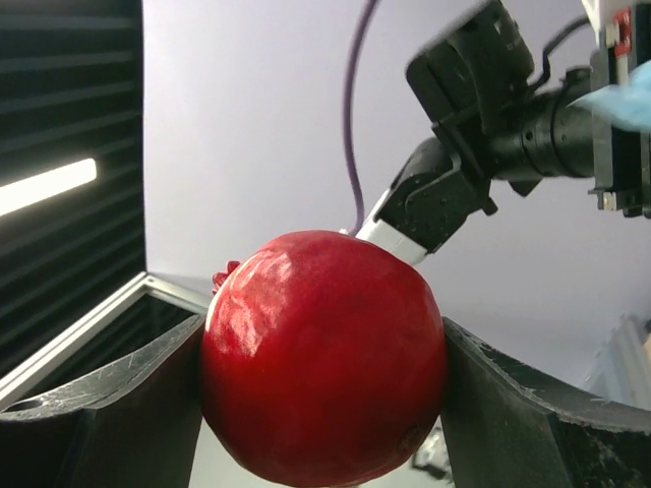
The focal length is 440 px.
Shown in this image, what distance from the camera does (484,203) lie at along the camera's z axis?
1.044ft

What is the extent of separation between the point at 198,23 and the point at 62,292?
2.061 meters

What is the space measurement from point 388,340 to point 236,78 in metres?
0.697

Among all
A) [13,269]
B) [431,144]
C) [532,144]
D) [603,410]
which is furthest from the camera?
[13,269]

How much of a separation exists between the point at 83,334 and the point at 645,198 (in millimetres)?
884

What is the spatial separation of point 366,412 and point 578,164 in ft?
0.738

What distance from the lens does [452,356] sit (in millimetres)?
112

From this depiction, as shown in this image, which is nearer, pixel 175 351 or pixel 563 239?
pixel 175 351

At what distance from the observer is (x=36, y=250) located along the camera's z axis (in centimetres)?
205.2

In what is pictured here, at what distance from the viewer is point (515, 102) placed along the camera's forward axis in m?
0.283

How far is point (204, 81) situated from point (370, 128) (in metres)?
0.289

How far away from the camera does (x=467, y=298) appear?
2.554 feet

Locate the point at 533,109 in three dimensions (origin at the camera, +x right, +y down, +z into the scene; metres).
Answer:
(0.128, -0.083, 0.270)

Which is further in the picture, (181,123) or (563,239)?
(181,123)

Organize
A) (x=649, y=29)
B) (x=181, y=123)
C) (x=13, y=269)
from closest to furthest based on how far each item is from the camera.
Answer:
(x=649, y=29) < (x=181, y=123) < (x=13, y=269)

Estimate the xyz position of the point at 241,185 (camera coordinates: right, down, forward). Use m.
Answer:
(-0.154, -0.107, 0.814)

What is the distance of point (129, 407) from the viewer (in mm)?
78

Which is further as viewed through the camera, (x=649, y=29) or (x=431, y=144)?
(x=431, y=144)

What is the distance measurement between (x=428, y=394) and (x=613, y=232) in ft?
2.193

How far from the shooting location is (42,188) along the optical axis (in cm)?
186.0

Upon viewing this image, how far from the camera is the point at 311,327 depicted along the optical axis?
100 millimetres

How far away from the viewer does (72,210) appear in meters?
2.191

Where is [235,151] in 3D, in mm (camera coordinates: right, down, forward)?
(-159, -162, 784)
